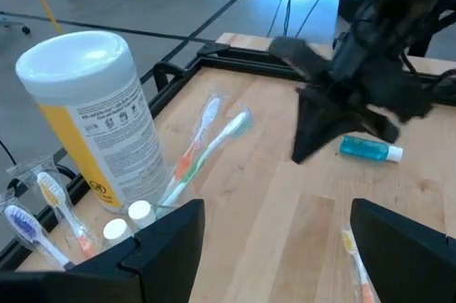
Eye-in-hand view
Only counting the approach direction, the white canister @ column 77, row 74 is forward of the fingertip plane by 18.1 centimetres.
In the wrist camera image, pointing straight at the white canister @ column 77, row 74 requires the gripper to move up.
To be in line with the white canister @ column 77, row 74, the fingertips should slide 16.6 centimetres to the left.
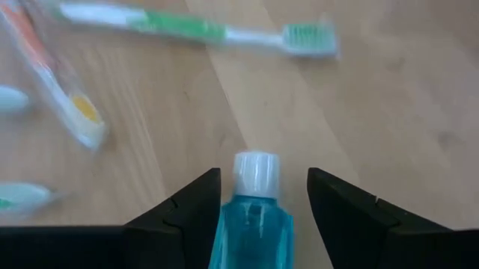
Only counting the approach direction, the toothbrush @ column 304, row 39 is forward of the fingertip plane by 5.0 centimetres.
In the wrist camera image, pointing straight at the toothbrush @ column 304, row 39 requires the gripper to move up.
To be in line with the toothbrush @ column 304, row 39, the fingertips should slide 2.5 centimetres to the right.
